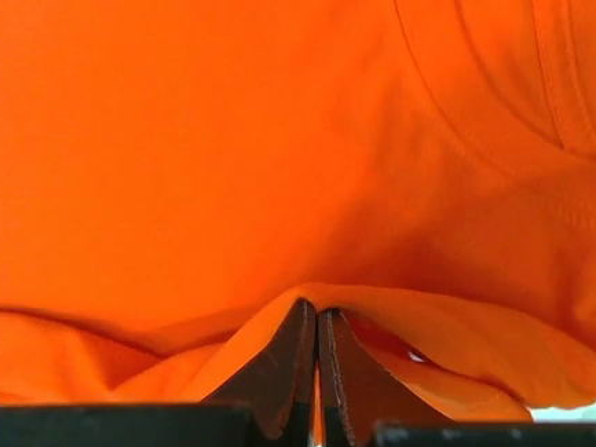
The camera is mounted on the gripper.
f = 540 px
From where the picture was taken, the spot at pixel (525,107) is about 193 mm away.
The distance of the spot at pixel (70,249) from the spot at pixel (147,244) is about 44 mm.
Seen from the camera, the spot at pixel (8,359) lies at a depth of 287 mm.
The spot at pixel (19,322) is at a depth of 288 mm.
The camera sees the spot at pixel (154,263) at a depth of 260 mm.
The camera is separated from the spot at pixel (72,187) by 260 mm.
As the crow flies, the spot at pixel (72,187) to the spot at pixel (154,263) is 52 mm.
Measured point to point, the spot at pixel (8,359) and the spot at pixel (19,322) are 21 mm apart.
